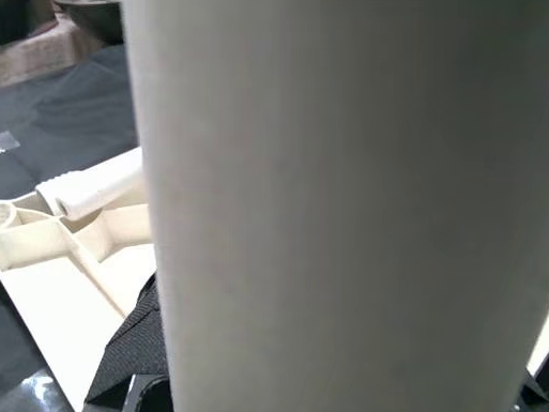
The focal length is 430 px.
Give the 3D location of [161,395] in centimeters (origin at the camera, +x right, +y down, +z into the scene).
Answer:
(-1.7, 2.8, 6.3)

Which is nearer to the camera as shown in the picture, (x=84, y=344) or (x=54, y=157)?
(x=84, y=344)

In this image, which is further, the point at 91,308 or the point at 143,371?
the point at 91,308

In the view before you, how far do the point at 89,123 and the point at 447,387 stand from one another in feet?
1.988

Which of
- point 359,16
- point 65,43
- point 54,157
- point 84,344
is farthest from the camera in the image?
point 65,43

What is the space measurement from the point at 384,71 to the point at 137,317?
0.058m

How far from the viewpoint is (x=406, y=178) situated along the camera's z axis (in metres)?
0.044

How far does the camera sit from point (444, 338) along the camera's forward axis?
0.173 ft

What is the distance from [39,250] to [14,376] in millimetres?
97

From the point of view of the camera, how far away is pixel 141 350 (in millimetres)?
68

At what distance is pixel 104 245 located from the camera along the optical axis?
353 millimetres

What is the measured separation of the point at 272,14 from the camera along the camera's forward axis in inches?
1.56

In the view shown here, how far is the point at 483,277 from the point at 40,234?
1.173 feet

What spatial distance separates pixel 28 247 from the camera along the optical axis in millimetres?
331

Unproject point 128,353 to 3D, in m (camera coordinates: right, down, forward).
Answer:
(-0.023, 0.023, 0.068)

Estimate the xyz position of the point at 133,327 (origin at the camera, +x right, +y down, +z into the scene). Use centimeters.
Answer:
(-2.4, 2.1, 7.3)

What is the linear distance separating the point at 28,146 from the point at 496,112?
1.927 feet

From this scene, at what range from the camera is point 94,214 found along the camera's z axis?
1.203 ft

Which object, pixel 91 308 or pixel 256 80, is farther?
pixel 91 308

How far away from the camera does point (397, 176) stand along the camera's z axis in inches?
1.74

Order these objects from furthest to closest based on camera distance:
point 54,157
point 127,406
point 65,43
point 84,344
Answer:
point 65,43
point 54,157
point 84,344
point 127,406

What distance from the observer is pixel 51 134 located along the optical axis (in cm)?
55.3

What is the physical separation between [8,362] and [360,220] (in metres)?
0.319
